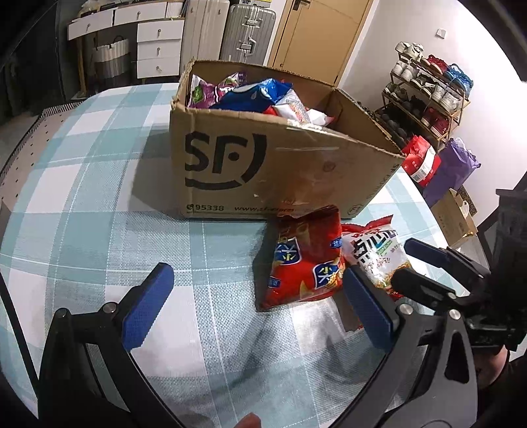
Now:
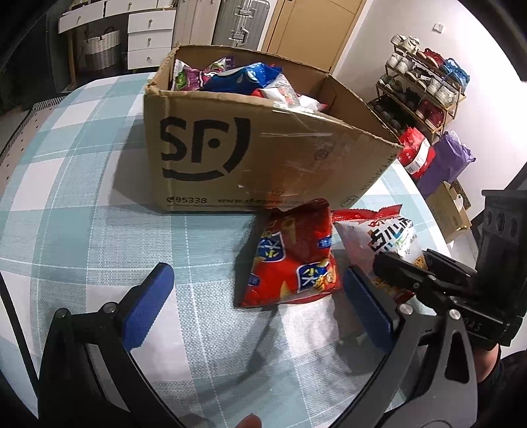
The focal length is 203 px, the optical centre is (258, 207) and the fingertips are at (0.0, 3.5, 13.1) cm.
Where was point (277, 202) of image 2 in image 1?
[288, 210]
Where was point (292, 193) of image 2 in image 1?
[303, 201]
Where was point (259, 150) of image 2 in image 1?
[273, 162]
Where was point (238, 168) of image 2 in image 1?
[254, 179]
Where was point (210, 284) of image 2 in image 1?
[226, 286]
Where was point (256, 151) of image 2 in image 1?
[270, 164]
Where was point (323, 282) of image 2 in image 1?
[336, 278]
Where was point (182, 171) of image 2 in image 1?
[203, 181]
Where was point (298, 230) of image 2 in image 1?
[312, 234]
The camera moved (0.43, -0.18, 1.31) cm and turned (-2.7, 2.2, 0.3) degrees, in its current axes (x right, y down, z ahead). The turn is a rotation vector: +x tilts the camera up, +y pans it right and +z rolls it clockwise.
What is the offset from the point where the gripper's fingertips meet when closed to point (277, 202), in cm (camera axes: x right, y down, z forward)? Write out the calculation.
Match in image 1: (288, 210)
Lens distortion: small
Without the rotation = (288, 210) rotated by (2.7, -2.2, -0.3) degrees = (280, 200)
Shift in x = 280 - 277 = 3 px, too small to triangulate
Estimated depth ~ 16.8 cm
Right of the camera = (x - centre x) * depth / focal length = (277 - 258) * 16.8 / 203 = 1.6 cm
Down from the camera = (y - centre y) * depth / focal length = (202 - 207) * 16.8 / 203 = -0.4 cm
Offset = (right, down, depth) - fingertips = (1.6, -0.4, 16.8) - (0.0, 3.5, 13.1) = (1.6, -3.9, 3.7) cm
Between the fingers? no
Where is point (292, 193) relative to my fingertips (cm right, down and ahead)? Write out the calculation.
Match in image 1: (303, 201)
Lens distortion: small
Without the rotation = (303, 201) rotated by (2.7, -2.2, -0.3) degrees = (295, 191)
Shift in x = 295 - 292 = 3 px, too small to triangulate
Estimated depth ~ 15.9 cm
Right of the camera = (x - centre x) * depth / focal length = (292 - 258) * 15.9 / 203 = 2.7 cm
Down from the camera = (y - centre y) * depth / focal length = (193 - 207) * 15.9 / 203 = -1.1 cm
Offset = (right, down, depth) - fingertips = (2.7, -1.1, 15.9) - (0.0, 3.5, 13.1) = (2.7, -4.6, 2.8) cm
Between the fingers? no
